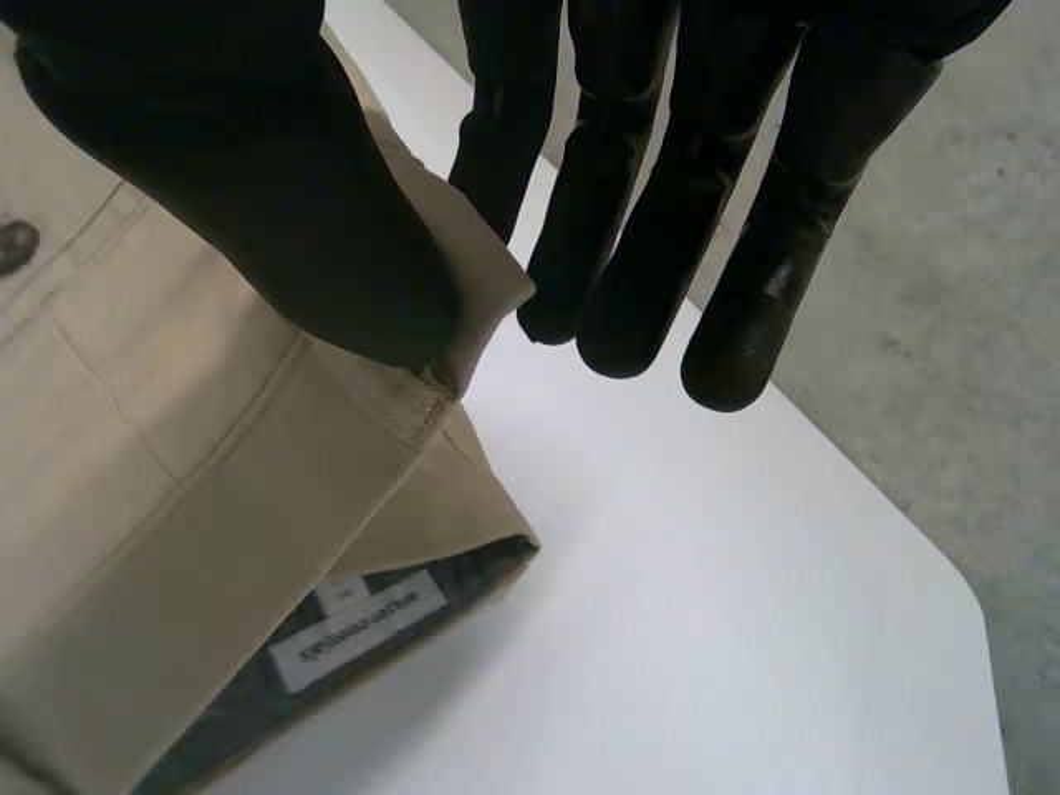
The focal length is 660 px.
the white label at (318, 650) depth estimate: 219 millimetres
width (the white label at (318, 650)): 16 millimetres
